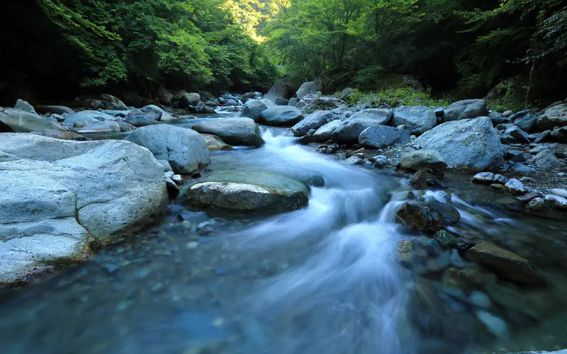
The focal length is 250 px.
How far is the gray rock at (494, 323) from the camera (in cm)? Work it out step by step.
Endpoints: (477, 311), (508, 334)
True span ≈ 27.3 cm
Apparent span = √((508 - 477)² + (334 - 311)²) = 39 px
Depth = focal length · true span / apparent span = 250 · 27.3 / 39 = 175.0 cm
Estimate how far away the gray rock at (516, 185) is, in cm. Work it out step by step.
Endpoints: (504, 186), (525, 186)
True span ≈ 31.7 cm
Apparent span = 525 - 504 = 21 px
Depth = focal length · true span / apparent span = 250 · 31.7 / 21 = 377.4 cm
